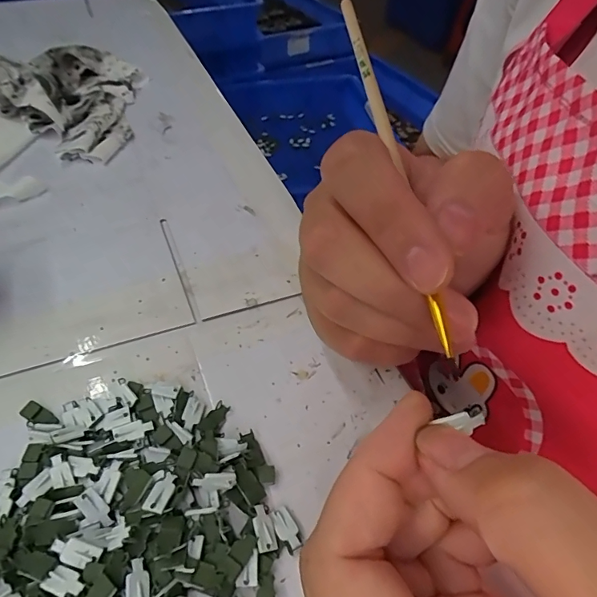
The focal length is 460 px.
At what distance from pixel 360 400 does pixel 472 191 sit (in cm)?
9.2

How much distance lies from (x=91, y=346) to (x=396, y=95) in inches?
43.10

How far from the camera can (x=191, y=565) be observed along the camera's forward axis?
0.134 m

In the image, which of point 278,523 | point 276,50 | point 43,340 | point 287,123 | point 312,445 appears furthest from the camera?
point 276,50

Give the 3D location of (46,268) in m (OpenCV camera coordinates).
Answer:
(-0.127, -0.015, 0.224)

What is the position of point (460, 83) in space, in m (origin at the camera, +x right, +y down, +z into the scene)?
(0.106, -0.141, 0.309)

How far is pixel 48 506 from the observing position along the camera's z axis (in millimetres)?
143

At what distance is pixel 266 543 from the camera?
143 mm

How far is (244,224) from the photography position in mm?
256

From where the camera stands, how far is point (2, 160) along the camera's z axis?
280 millimetres

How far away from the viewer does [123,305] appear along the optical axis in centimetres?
20.9

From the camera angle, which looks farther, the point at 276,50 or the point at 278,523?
the point at 276,50

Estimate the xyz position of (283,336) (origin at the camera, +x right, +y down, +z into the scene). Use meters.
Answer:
(-0.007, 0.018, 0.206)

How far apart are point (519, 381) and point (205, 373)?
0.125m

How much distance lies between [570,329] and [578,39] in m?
0.118

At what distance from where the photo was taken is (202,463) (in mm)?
154

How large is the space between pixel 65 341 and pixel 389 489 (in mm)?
155

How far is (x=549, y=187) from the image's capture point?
15.4 centimetres

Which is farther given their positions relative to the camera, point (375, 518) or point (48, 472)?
point (48, 472)

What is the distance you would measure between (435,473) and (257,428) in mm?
87

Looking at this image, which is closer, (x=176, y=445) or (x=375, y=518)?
(x=375, y=518)

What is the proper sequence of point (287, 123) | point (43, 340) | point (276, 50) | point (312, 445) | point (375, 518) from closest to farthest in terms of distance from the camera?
point (375, 518) → point (312, 445) → point (43, 340) → point (287, 123) → point (276, 50)

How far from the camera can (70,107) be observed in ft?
1.108
